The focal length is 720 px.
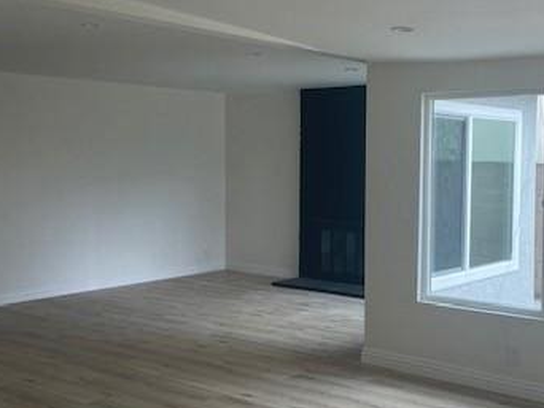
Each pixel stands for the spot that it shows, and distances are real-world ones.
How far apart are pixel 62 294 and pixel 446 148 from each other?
15.6 feet

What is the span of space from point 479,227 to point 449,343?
0.85m

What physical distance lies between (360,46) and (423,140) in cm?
94

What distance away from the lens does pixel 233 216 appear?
9.84 metres

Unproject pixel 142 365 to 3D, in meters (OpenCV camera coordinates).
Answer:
(-0.94, 1.18, 5.42)

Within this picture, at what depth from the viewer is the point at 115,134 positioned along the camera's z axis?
8525mm

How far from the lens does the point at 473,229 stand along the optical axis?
16.9 feet

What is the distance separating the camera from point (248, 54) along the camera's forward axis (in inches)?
221

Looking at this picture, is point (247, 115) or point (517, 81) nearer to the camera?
point (517, 81)

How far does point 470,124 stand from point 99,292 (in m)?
4.82

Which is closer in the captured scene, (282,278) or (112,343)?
(112,343)

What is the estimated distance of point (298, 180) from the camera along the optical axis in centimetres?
916

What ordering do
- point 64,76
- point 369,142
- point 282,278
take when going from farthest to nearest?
point 282,278
point 64,76
point 369,142

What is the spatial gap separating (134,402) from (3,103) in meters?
4.10

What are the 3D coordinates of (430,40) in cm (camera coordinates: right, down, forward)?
(93, -96, 418)

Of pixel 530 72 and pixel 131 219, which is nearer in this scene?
pixel 530 72

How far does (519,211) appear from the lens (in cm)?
485

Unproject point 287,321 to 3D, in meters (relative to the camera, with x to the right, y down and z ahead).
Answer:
(0.15, 1.10, 6.83)

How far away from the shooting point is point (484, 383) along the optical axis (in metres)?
4.82

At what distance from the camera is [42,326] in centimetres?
666

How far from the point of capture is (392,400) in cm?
460

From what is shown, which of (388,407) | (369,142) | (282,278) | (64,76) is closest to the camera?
(388,407)

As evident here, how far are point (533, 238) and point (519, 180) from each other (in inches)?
16.2
